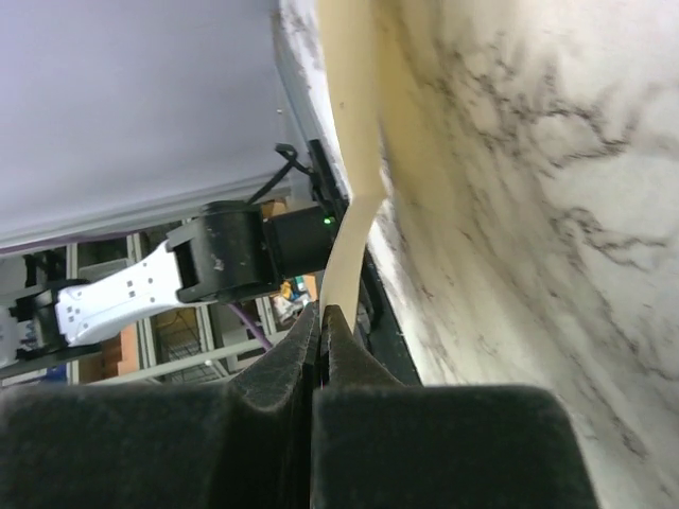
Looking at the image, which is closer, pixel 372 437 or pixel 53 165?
pixel 372 437

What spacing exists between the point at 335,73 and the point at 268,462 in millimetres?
198

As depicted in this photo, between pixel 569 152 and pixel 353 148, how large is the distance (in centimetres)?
12.8

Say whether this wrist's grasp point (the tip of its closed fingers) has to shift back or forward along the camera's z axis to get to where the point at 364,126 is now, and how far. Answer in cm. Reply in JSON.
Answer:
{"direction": "forward", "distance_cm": 7.0}

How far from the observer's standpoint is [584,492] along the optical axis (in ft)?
0.095

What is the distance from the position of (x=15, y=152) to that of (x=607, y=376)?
27.17 inches

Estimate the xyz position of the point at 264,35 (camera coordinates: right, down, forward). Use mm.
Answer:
(-99, -280, 521)

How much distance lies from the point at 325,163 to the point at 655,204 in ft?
1.124

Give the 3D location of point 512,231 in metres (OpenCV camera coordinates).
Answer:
(0.059, -0.009, 0.144)

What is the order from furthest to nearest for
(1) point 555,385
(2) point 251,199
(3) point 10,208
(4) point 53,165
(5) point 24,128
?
(3) point 10,208
(4) point 53,165
(5) point 24,128
(2) point 251,199
(1) point 555,385

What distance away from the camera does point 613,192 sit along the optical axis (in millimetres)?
100

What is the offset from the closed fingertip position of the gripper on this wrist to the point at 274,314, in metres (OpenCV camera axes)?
(-0.351, 0.277, 2.016)

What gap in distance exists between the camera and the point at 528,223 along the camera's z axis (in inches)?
5.29

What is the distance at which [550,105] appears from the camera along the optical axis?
113 mm

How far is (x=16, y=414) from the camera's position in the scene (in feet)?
0.108

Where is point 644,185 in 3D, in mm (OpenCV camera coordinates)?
(67, -16, 92)

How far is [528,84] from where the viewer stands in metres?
0.118

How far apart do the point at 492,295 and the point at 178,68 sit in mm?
513

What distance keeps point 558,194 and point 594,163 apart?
0.62 inches

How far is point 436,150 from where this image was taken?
0.602ft

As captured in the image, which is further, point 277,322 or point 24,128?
point 277,322

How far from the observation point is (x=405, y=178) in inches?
8.92

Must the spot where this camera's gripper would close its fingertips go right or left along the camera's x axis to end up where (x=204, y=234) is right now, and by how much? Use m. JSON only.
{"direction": "left", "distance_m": 0.111}

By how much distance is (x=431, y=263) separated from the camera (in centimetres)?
22.1

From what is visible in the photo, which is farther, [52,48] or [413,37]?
[52,48]

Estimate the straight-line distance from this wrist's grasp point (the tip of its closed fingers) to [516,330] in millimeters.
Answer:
72

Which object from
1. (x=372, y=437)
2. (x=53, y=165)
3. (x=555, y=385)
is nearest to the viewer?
(x=372, y=437)
